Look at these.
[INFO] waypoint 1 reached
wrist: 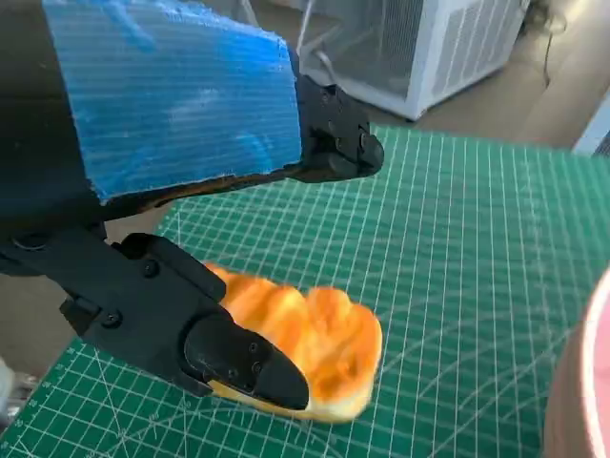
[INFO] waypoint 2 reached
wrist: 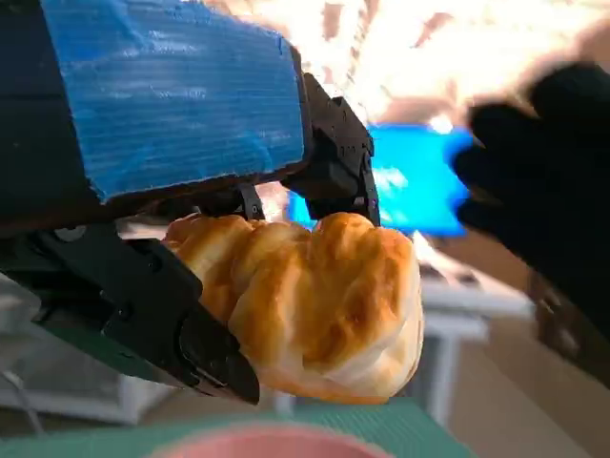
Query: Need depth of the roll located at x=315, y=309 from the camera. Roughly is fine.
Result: 120 millimetres
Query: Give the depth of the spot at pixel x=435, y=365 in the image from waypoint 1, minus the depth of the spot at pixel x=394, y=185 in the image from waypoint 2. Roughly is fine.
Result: -1013 millimetres
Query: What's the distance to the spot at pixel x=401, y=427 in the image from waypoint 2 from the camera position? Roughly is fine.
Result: 438 millimetres
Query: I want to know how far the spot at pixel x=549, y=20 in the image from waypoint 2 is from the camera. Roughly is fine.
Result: 2910 millimetres
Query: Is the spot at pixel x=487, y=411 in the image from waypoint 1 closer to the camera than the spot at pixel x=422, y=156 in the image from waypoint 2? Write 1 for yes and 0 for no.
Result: 1
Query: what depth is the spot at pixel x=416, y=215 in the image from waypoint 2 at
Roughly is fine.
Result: 1218 millimetres
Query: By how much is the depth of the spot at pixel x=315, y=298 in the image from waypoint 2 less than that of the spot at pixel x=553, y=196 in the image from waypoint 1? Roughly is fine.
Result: 152 millimetres
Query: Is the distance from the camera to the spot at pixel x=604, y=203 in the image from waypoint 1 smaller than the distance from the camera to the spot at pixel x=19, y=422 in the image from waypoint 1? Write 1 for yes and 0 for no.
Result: 0
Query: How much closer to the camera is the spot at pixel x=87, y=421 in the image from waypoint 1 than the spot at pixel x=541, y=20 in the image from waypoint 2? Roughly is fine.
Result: 2734 millimetres
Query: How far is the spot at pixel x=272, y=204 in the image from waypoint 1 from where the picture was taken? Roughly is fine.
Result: 279 millimetres
